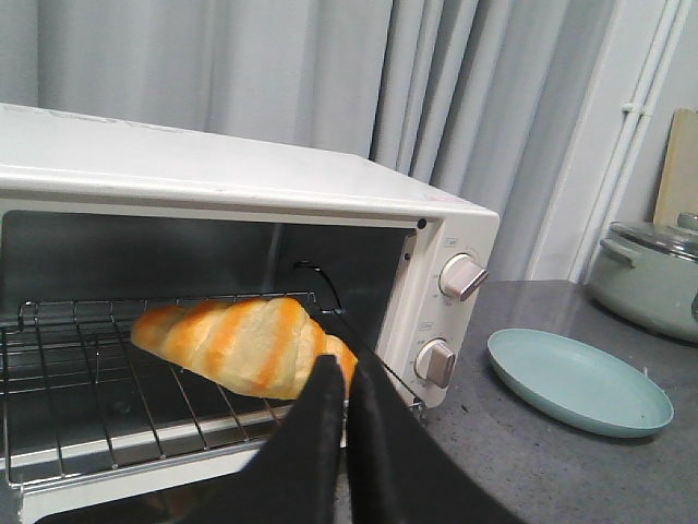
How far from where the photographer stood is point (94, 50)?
52.7 cm

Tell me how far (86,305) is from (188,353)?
6.79 inches

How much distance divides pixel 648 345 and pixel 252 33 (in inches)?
26.67

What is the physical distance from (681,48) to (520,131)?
360mm

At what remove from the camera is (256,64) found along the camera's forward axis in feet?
1.963

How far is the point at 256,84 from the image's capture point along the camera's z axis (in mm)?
605

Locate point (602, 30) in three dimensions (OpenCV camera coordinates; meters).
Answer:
(0.403, -0.335, 0.865)

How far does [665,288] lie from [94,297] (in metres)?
0.782

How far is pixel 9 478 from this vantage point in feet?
0.911

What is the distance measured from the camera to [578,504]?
0.420 metres

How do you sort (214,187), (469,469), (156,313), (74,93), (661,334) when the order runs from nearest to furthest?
(214,187)
(156,313)
(469,469)
(74,93)
(661,334)

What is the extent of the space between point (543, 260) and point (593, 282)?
0.307 feet

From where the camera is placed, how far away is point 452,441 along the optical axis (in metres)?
0.467

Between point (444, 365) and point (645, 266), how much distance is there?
0.569 m

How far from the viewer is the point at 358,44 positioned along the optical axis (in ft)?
2.221

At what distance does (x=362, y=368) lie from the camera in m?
0.103

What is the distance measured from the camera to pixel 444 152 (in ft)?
2.682

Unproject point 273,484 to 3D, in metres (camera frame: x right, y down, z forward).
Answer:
(-0.010, 0.030, 0.068)

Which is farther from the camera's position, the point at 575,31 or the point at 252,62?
the point at 575,31

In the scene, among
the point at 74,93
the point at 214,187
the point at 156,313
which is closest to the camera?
the point at 214,187

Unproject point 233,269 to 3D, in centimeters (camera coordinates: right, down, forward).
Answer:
(-11.4, 2.8, 52.9)

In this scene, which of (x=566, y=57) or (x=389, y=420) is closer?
(x=389, y=420)

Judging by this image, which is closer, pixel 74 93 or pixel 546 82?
pixel 74 93
